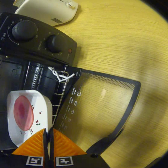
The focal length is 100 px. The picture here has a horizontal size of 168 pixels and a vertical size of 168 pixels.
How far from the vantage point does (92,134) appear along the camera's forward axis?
0.575 ft

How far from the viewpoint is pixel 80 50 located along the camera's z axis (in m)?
0.234

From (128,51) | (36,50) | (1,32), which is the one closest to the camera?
(1,32)

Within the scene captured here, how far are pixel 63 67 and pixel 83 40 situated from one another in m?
0.108

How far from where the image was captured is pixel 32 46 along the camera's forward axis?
0.415ft

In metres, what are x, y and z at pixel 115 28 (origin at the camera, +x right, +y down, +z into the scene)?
(0.093, -0.152, 0.189)

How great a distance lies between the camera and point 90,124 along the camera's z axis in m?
0.184

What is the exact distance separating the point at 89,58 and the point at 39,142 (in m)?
0.207

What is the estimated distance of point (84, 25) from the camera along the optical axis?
0.779 ft

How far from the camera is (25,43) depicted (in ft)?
0.375

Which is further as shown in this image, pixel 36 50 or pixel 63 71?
pixel 63 71

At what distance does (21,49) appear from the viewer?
4.43 inches

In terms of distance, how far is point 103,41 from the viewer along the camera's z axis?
0.673 ft

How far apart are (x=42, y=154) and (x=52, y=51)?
17.5cm

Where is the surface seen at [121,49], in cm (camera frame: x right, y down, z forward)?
(8.5, -8.0, 18.2)

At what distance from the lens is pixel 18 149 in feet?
0.193

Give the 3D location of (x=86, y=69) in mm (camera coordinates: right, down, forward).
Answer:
(6, -36, 211)

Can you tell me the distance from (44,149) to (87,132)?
0.412ft

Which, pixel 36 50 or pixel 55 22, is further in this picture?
pixel 55 22

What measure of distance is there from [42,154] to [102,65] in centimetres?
19.7

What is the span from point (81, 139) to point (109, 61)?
7.79 inches

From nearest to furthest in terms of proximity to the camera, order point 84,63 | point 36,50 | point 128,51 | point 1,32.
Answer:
point 1,32 < point 36,50 < point 128,51 < point 84,63
